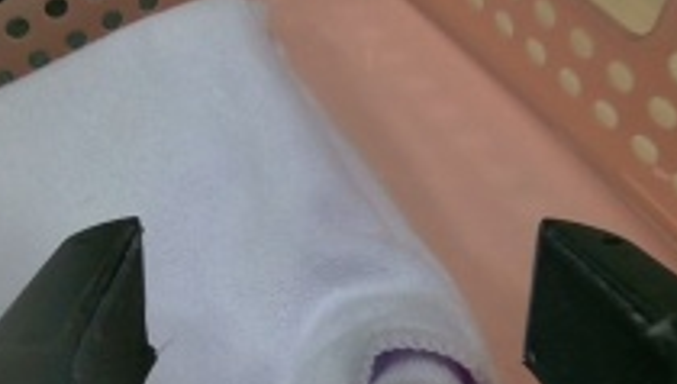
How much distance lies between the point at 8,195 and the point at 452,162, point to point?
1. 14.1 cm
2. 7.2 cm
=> 1.
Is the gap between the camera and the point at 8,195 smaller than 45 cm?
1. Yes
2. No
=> 1.
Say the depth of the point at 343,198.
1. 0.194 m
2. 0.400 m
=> 1.
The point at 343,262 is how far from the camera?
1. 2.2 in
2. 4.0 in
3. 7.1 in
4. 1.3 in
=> 3.
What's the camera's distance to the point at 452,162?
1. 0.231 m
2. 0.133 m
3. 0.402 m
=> 1.
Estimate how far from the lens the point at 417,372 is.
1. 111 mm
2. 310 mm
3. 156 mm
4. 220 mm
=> 3.
